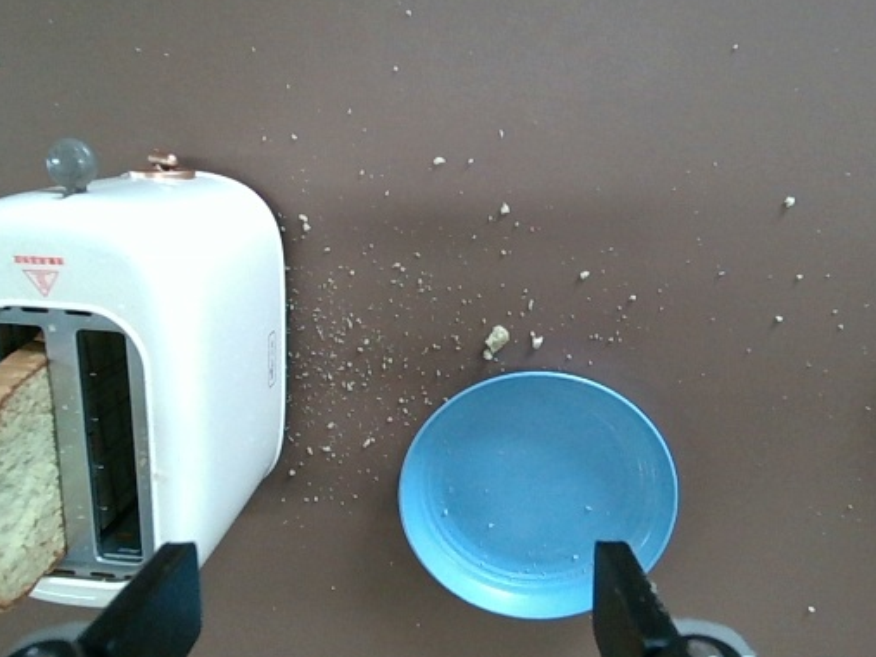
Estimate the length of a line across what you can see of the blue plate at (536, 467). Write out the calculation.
Actual size ≈ 19.7 cm
Edge pixels: (428, 569), (646, 415)
Apparent size = sqrt((646 - 428)^2 + (569 - 415)^2) = 267 px
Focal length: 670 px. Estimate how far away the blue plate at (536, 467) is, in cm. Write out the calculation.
Distance = focal length * actual size / apparent size = 670 * 19.7 / 267 = 49.4 cm
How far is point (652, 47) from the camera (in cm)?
41.8
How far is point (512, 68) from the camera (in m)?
0.427
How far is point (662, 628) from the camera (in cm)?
11.4
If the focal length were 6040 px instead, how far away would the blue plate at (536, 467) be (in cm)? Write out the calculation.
Distance = focal length * actual size / apparent size = 6040 * 19.7 / 267 = 445.6 cm
